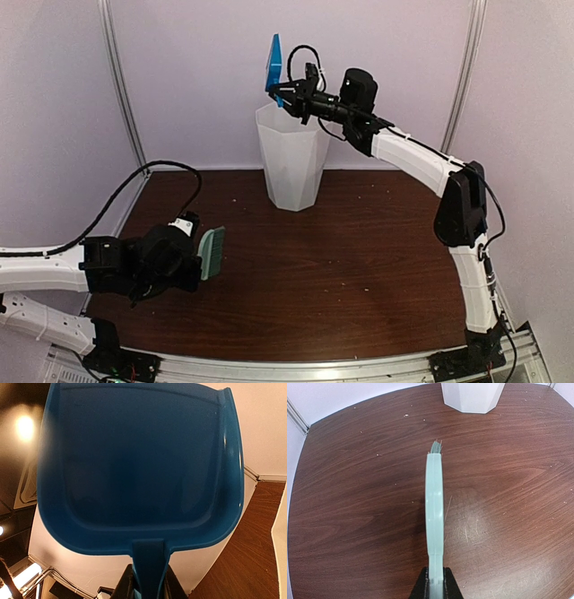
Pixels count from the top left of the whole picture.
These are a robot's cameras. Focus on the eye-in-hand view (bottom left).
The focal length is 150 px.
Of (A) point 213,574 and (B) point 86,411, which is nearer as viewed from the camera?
(B) point 86,411

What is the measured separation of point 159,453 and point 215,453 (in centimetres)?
4.2

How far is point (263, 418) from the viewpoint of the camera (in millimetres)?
272

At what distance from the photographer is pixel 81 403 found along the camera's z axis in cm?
8.0

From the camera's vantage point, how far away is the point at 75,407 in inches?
3.14

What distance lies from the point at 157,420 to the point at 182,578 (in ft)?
2.49

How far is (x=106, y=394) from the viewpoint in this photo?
8.2 centimetres

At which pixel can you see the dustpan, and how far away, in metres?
(138,464), 0.090 metres

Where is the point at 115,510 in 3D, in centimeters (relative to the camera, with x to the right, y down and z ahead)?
(-1.8, 1.2, 8.9)

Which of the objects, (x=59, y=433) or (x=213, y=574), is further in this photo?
(x=213, y=574)

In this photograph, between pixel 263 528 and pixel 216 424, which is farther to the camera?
pixel 263 528

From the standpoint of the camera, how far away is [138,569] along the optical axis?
0.07 meters

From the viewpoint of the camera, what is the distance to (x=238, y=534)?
539 mm

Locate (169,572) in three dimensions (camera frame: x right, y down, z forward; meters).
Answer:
(0.012, 0.040, 0.067)

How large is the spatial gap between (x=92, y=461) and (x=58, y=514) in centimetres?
3.6

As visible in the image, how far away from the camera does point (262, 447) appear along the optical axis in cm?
37.2

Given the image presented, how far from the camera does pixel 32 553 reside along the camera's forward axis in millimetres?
732

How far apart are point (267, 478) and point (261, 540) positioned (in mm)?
267
